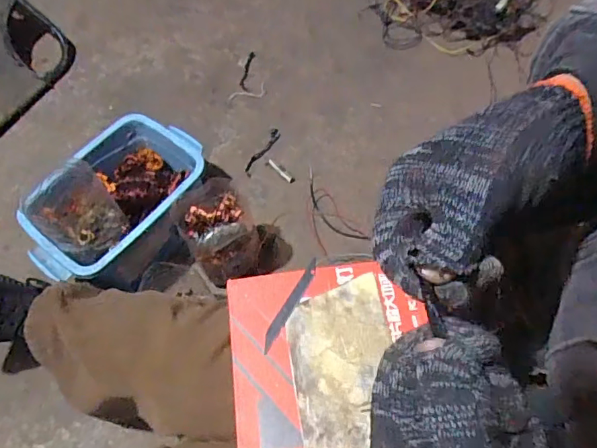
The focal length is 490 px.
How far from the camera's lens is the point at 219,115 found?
101.1 cm

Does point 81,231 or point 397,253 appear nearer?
point 397,253

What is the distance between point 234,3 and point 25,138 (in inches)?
21.74

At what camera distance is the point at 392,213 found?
9.42 inches

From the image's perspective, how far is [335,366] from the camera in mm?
345

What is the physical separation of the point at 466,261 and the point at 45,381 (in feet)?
2.511

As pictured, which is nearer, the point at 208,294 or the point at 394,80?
the point at 208,294

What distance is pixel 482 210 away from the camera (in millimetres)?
217

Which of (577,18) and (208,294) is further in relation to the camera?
(208,294)

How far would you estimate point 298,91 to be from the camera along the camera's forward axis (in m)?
1.005

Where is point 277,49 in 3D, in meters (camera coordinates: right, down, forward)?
(-0.044, -0.374, 1.051)

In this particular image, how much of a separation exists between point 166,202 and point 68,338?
25.4 centimetres

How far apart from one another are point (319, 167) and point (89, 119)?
1.670 ft

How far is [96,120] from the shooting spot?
1.039 m

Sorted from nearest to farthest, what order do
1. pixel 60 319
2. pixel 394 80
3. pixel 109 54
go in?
pixel 60 319, pixel 394 80, pixel 109 54

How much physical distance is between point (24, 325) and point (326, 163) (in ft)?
1.857

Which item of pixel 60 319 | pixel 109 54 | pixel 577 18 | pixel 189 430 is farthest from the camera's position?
pixel 109 54

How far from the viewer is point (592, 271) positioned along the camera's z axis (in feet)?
0.946

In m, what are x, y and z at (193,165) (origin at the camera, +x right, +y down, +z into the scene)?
(-0.174, -0.097, 0.811)

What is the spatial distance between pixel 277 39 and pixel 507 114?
90.7 cm

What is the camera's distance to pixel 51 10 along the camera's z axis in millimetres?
1191

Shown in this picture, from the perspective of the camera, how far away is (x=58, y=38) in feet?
3.672

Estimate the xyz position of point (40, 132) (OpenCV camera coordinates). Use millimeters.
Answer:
(-544, -194, 1033)
